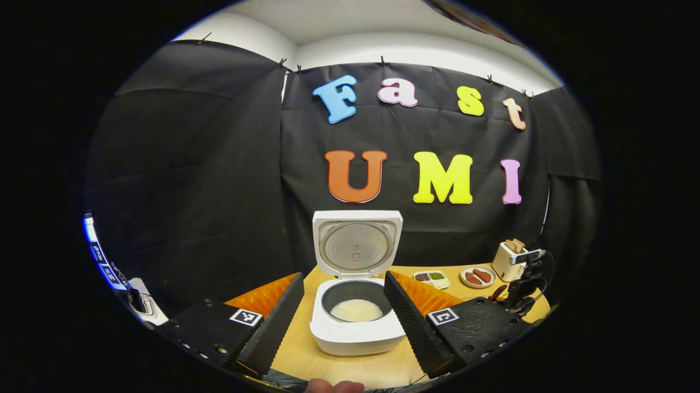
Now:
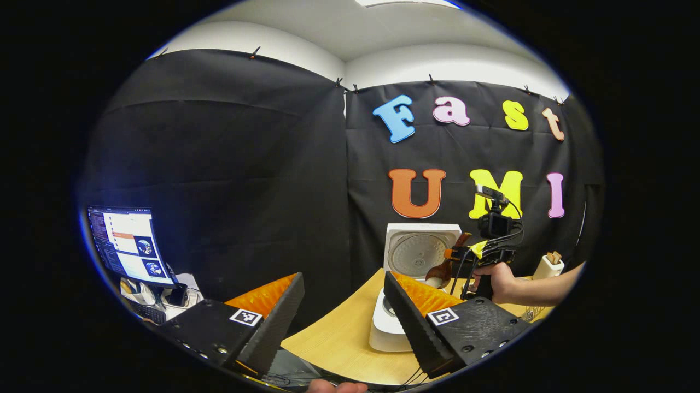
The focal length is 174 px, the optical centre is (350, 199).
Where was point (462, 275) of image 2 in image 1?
[412, 261]
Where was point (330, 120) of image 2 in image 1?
[266, 101]
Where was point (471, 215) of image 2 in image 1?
[416, 199]
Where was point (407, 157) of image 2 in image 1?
[345, 138]
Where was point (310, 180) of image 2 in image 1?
[239, 166]
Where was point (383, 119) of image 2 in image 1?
[323, 99]
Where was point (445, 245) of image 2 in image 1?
[384, 235]
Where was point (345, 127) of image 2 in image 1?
[282, 108]
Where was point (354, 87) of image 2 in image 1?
[298, 68]
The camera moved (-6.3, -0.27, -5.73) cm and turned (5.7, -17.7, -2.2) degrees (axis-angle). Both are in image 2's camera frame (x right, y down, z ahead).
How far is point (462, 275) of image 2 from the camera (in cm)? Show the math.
In image 1: (412, 261)
Lens distortion: too large to triangulate
Depth by eye ≈ 67.3 cm
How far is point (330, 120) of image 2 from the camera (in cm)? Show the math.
In image 1: (266, 101)
Lens distortion: too large to triangulate
Depth by eye ≈ 87.3 cm
